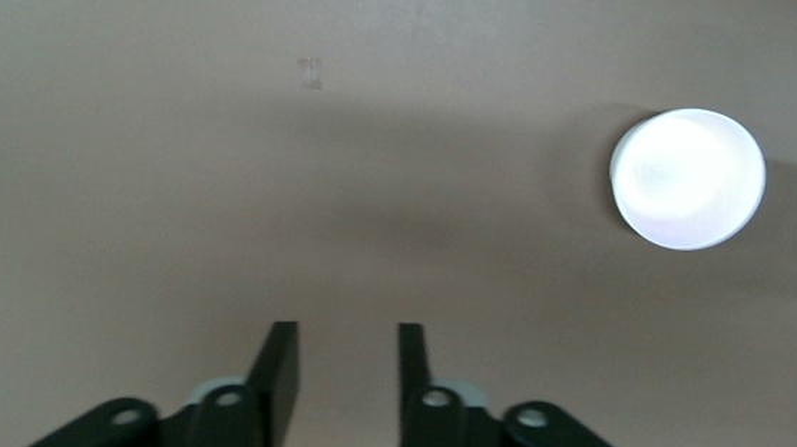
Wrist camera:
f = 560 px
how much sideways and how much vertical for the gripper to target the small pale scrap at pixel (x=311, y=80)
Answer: Jog 2.2 inches left and 3.5 inches up.
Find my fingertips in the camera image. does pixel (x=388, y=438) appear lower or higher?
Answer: Pixel (x=388, y=438) is lower in the camera image.
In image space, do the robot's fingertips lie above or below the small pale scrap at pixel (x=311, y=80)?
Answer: In the picture, the robot's fingertips are below the small pale scrap at pixel (x=311, y=80).
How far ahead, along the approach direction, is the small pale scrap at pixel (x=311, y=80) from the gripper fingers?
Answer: I'd say 14.1 inches.
